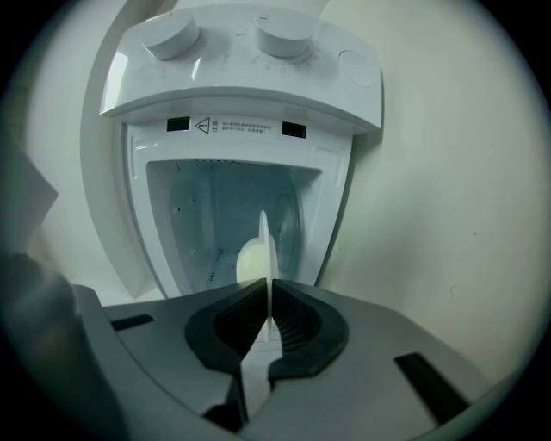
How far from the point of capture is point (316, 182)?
14.0cm

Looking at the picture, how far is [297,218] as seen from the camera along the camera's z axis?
7.31 inches

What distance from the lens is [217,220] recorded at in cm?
38.2

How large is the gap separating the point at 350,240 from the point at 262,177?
276 millimetres

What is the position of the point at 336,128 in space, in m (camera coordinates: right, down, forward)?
(0.059, -0.085, 0.104)

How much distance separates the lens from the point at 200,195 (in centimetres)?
29.2

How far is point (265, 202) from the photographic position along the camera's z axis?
384 millimetres

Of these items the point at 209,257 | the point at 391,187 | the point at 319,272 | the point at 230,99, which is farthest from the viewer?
the point at 209,257

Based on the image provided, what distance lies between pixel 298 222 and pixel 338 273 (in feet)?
0.315

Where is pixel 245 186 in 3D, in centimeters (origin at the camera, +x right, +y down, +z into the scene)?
(-8.2, -8.7, 35.7)

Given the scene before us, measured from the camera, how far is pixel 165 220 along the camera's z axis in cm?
13.0

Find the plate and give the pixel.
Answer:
(268, 251)

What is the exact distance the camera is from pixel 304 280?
0.182 metres

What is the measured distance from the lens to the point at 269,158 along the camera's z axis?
112 millimetres

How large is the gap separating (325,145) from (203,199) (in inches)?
12.17

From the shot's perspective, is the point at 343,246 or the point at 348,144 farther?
the point at 343,246

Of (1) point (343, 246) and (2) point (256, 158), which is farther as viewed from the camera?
(1) point (343, 246)

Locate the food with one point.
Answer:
[247,263]

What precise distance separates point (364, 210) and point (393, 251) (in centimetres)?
5.5
